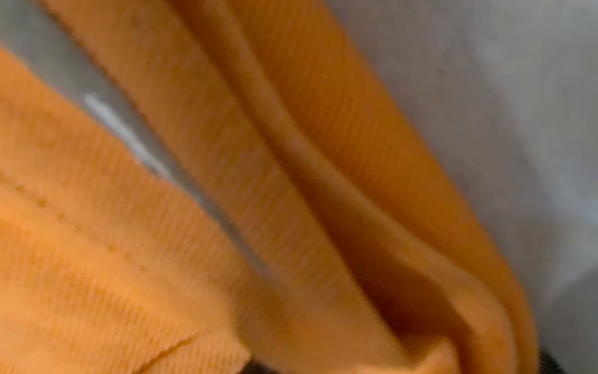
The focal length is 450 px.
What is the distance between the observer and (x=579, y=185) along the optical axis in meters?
0.060

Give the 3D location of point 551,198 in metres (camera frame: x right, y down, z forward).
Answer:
(0.038, 0.002, 0.064)

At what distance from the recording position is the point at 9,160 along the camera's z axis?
88mm

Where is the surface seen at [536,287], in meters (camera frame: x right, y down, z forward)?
(0.041, 0.016, 0.075)

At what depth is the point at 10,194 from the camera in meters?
0.094

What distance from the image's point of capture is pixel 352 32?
0.063 meters

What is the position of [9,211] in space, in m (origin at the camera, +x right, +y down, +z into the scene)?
(-0.054, 0.003, 0.099)

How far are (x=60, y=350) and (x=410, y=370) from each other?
0.258 feet

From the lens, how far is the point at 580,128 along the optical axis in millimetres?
56

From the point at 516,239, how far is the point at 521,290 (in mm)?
10

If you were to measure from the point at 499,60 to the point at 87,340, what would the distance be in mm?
101

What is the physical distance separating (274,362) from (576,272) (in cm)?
5.8

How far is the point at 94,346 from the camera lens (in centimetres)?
11.2

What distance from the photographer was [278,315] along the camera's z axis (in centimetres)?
8.7

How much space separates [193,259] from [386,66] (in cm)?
4.9

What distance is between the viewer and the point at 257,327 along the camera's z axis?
91 millimetres

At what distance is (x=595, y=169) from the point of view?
0.058 meters

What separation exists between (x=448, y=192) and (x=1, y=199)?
83mm
